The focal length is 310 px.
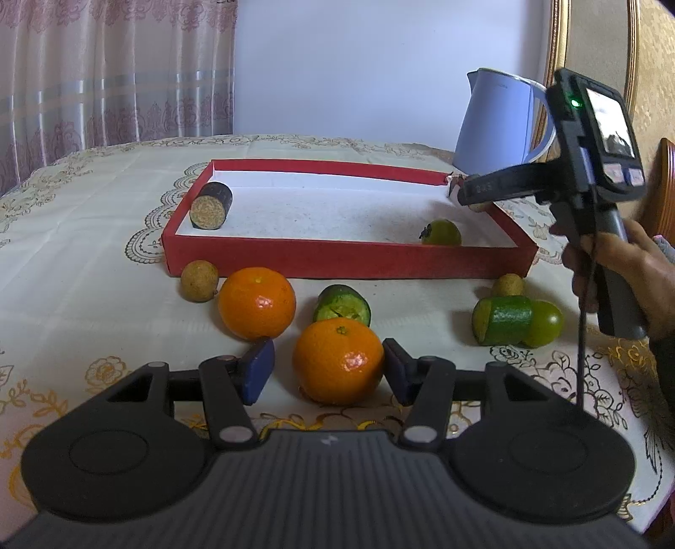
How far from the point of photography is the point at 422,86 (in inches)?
39.38

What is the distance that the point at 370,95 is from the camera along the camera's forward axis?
1.070 metres

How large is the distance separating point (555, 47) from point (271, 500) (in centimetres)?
123.4

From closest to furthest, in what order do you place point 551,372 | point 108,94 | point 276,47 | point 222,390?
point 222,390 → point 551,372 → point 108,94 → point 276,47

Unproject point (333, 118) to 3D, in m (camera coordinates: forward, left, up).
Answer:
(1.150, -0.012, 0.592)

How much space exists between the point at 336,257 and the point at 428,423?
15.7cm

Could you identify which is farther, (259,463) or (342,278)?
(342,278)

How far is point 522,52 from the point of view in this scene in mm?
770

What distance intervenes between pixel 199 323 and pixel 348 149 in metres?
0.500

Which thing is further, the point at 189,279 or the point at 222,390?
the point at 189,279

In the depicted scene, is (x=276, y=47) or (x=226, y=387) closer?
(x=226, y=387)

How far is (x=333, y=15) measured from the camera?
0.912m

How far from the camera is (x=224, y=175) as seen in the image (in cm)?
34.2

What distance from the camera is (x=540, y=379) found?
0.491 feet

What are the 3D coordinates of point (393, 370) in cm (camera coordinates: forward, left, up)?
(11.7, -2.5, -4.0)

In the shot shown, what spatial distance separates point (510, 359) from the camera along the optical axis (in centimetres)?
16.9

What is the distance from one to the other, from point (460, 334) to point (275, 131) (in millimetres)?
1246

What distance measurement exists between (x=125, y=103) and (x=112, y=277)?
2.832 ft

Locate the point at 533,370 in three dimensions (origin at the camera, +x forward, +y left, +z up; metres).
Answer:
(0.156, -0.124, -0.062)

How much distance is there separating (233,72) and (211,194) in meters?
1.201

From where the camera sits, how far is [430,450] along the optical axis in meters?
0.056

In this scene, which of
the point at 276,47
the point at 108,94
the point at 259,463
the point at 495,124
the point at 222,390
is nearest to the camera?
the point at 259,463

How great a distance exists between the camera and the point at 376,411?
13.5 cm
